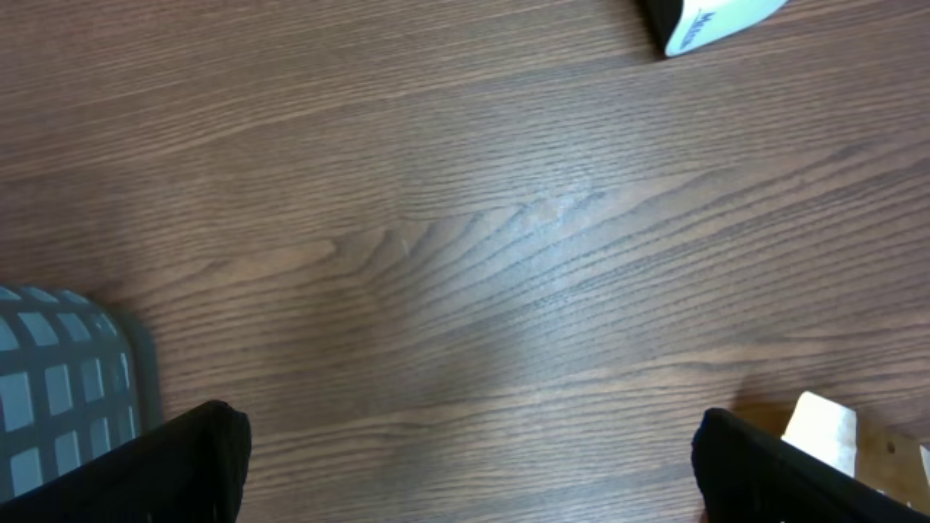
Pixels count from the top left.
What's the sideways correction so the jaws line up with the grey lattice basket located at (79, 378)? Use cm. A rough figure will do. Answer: Should be 19 cm to the left.
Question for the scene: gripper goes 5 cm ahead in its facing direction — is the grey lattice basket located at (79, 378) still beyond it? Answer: yes
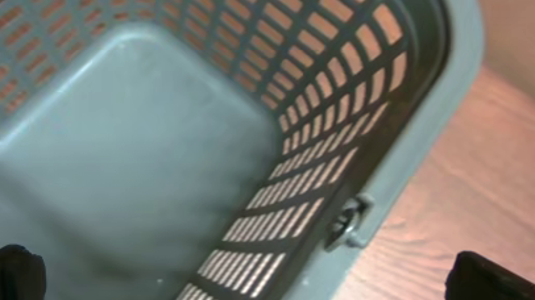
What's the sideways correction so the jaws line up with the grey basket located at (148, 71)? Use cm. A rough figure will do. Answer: Should be 10 cm to the left.
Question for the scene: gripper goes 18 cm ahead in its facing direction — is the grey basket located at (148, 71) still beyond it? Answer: yes
